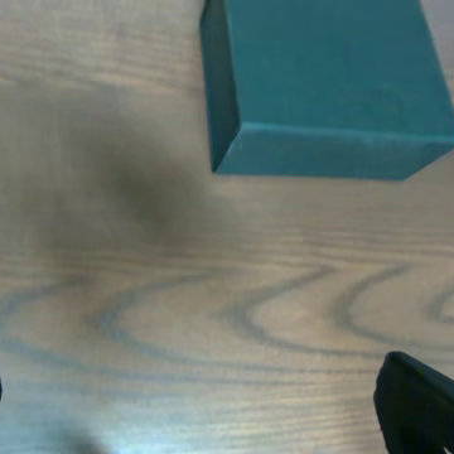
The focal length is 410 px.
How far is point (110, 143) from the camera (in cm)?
37.1
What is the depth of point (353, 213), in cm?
39.7
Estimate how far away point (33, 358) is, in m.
0.303
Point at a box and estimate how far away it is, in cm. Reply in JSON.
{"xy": [331, 107], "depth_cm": 32.4}
